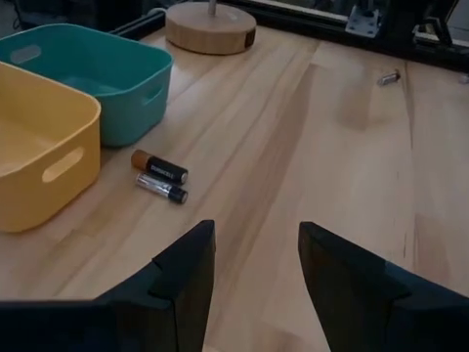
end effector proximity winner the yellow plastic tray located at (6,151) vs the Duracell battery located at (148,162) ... the Duracell battery
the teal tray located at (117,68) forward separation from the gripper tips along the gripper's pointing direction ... 26 centimeters
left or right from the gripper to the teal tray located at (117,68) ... left
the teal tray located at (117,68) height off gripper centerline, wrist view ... up: 5 centimeters
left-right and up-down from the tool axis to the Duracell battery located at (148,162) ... left: 8 centimeters, down: 2 centimeters
